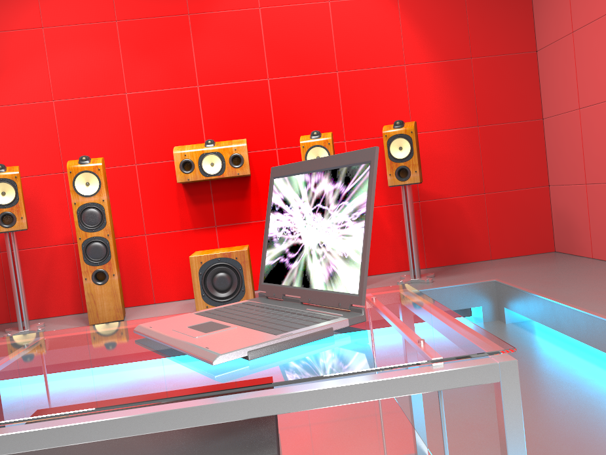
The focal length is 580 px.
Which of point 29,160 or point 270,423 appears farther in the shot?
point 29,160

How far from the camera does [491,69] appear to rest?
14.0ft

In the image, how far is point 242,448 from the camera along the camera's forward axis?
2.65 feet

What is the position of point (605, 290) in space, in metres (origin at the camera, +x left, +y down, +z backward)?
(-1.52, 0.32, -2.90)

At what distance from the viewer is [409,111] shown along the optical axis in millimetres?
4238

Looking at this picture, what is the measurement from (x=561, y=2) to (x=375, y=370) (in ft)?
12.9

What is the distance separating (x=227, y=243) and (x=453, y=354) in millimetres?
3540

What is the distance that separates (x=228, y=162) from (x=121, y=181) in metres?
0.80

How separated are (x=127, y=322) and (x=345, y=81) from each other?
130 inches

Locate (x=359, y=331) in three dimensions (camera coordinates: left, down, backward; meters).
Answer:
(-0.09, 0.16, -0.90)

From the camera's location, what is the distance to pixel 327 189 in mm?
1053

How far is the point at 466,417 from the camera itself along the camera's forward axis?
2.19 meters

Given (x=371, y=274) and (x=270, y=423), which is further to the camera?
(x=371, y=274)

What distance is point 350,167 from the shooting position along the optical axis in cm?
101

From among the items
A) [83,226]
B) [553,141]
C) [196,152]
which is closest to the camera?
[83,226]

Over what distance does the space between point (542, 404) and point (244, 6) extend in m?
3.23

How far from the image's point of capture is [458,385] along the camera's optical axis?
719 millimetres

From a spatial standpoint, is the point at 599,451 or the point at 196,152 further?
the point at 196,152

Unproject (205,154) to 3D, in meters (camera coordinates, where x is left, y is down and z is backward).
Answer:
(0.66, -0.49, -3.92)

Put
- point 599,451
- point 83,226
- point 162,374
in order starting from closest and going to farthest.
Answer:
point 162,374, point 599,451, point 83,226

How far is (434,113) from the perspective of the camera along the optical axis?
4.25 metres

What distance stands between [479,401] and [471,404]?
0.14 ft

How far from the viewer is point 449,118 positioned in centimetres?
426
